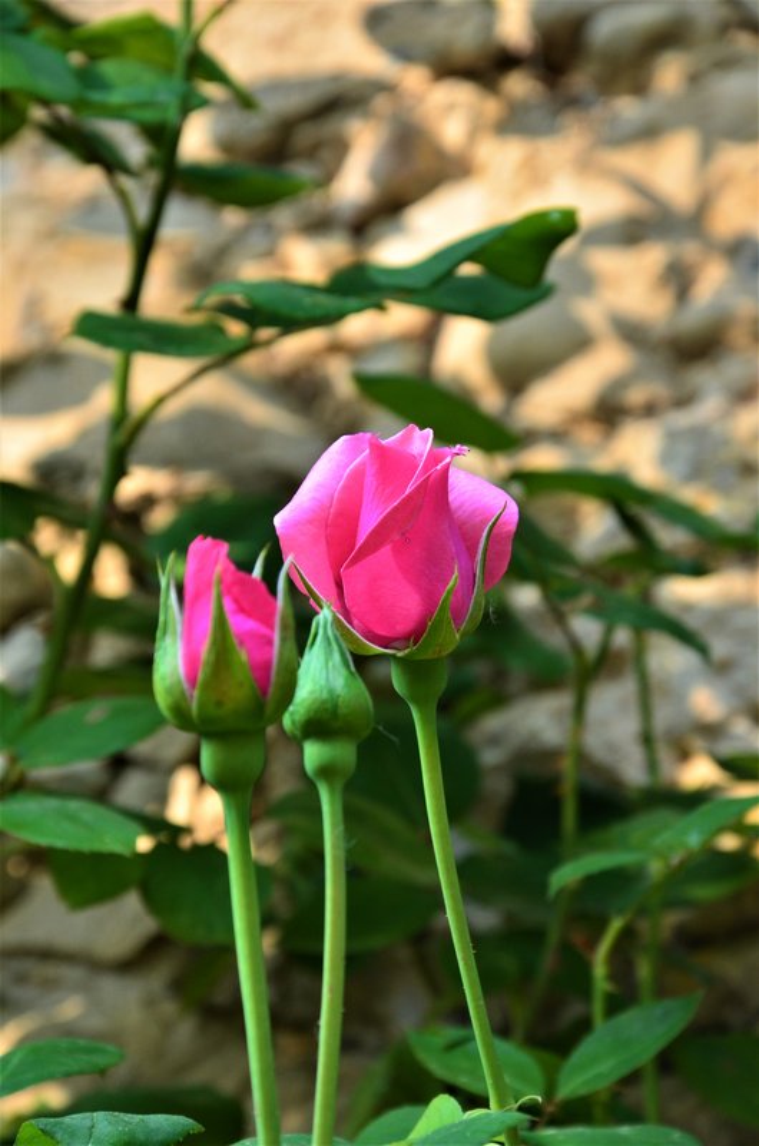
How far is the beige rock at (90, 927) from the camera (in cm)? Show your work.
Endpoints: (0, 915), (158, 934)
Physical span: about 6.1 cm
Span in pixels = sqrt((158 - 0)^2 + (934 - 915)^2) = 159 px
Focal length: about 3830 px
Distance = focal length * physical span / span in pixels = 3830 * 6.1 / 159 = 146.9 cm
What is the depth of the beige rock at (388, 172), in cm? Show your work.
Endpoints: (331, 213), (442, 146)
Physical span: about 6.3 cm
Span in pixels = sqrt((442 - 331)^2 + (213 - 146)^2) = 130 px
Distance = focal length * physical span / span in pixels = 3830 * 6.3 / 130 = 185.6 cm
